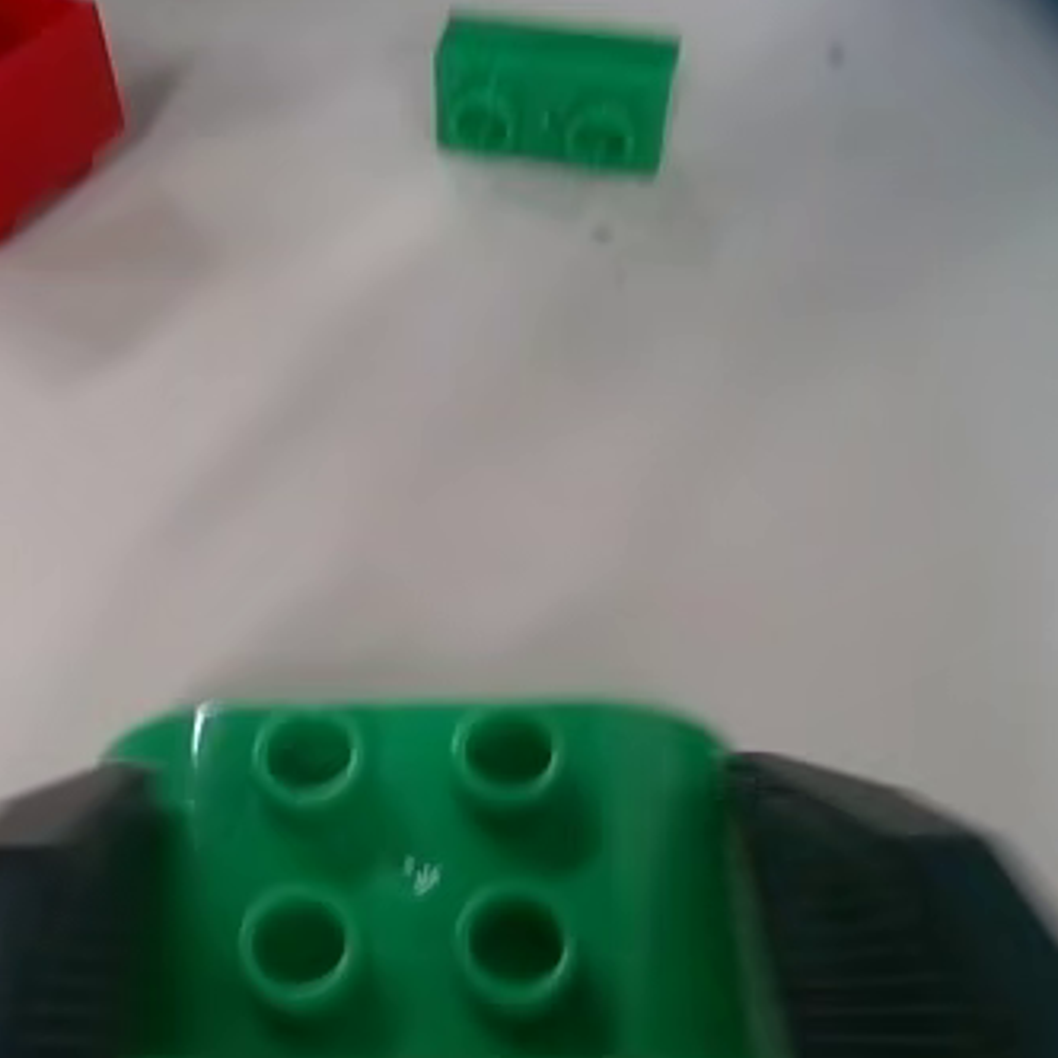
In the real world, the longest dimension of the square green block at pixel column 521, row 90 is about 31 mm.
